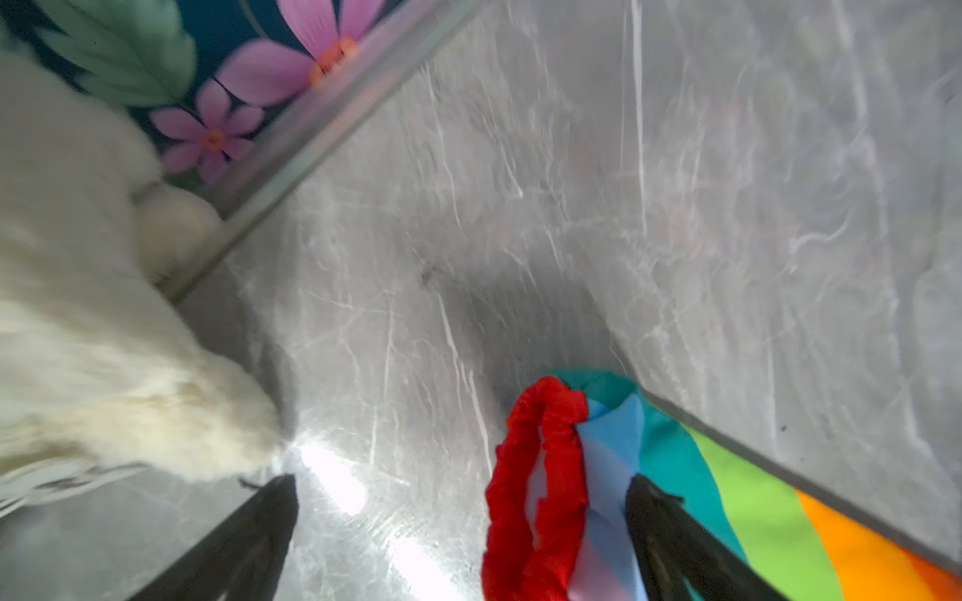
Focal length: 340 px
I'm trying to aim at the fluffy white plush toy @ x=78, y=311 — tell me the sideways and up/down shift.
A: right: 11.6 centimetres, then up: 4.0 centimetres
B: left: 11.6 centimetres, then up: 4.0 centimetres
C: left: 11.6 centimetres, then down: 4.0 centimetres
D: right: 11.6 centimetres, then down: 4.0 centimetres
B

Please estimate how far the fluffy white plush toy @ x=78, y=311 lies ahead of the gripper tips along its pointing axis.
A: 2.6 centimetres
B: 1.4 centimetres
A

